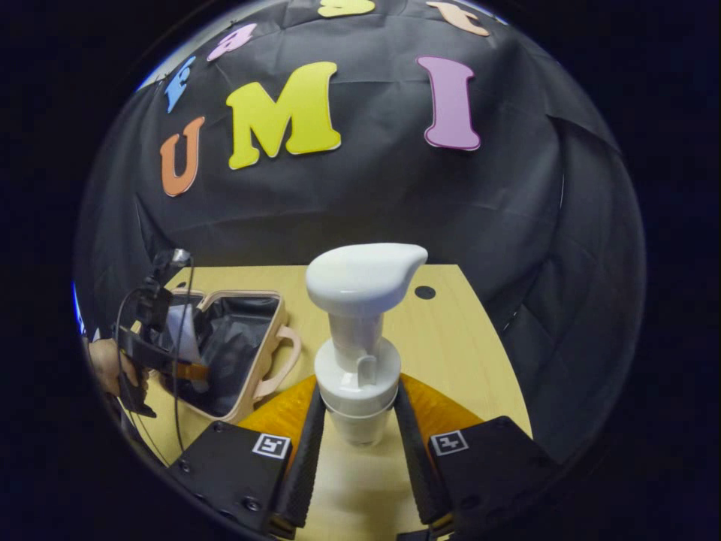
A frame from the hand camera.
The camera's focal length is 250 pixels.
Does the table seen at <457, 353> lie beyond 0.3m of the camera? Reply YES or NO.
YES
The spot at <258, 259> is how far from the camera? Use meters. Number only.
0.805
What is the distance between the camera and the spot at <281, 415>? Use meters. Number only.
0.086
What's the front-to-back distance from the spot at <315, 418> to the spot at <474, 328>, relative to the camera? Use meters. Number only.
0.427
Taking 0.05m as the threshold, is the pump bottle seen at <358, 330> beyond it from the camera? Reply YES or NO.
YES
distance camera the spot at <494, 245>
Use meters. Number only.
0.732
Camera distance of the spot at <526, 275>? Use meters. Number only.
0.792
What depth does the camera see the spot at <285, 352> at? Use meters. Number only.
0.469
